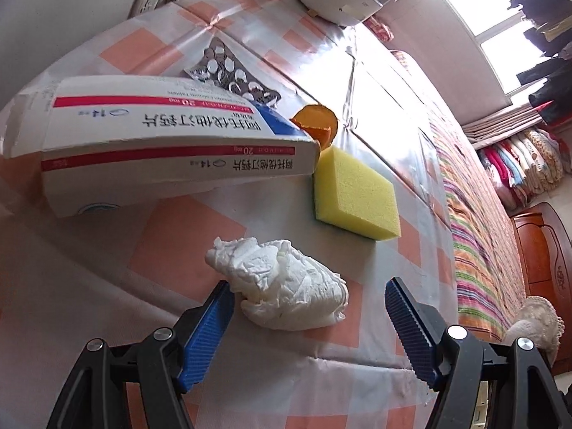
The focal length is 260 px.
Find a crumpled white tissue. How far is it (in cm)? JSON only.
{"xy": [283, 284], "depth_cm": 11.9}
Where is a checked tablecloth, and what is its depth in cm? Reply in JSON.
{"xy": [193, 241], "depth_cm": 13.1}
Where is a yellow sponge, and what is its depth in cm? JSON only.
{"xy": [354, 195], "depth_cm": 19.5}
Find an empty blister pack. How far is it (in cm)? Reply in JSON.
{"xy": [231, 73], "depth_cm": 17.0}
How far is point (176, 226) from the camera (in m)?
0.127
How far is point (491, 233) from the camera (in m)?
0.775
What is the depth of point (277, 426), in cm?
11.5
